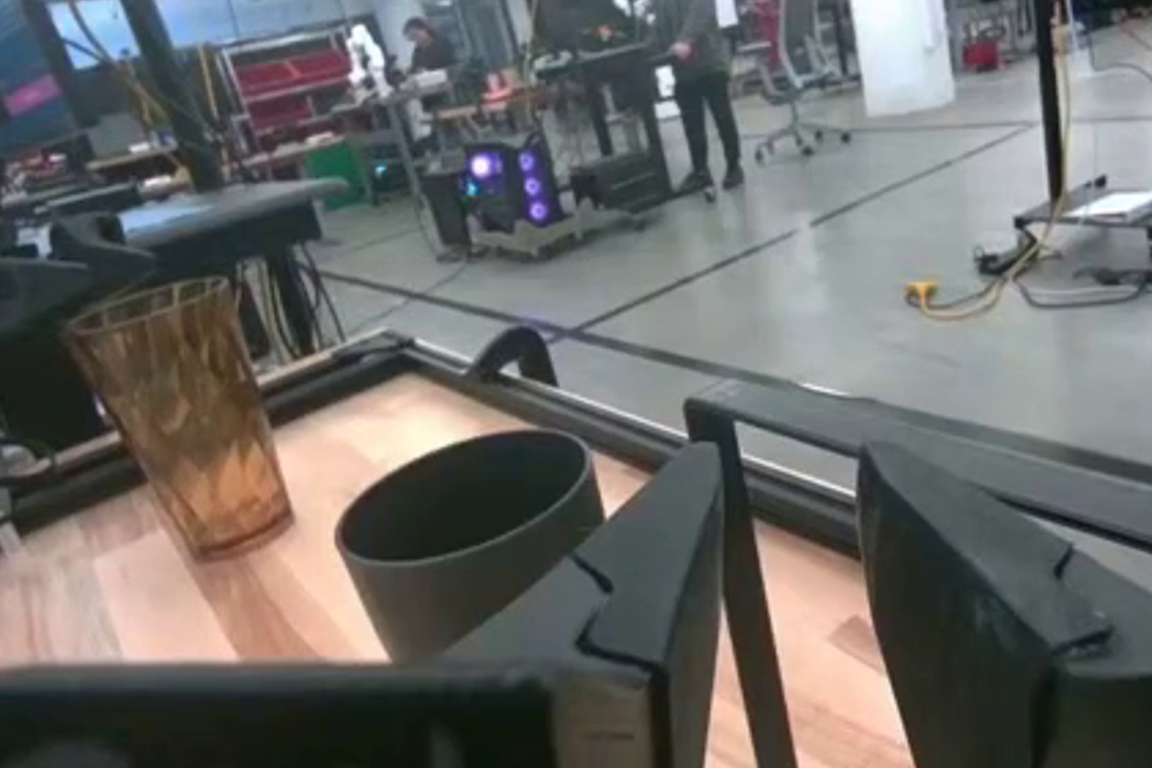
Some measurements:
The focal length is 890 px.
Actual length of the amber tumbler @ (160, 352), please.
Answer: about 0.17 meters
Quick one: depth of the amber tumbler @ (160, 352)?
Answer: about 0.49 meters
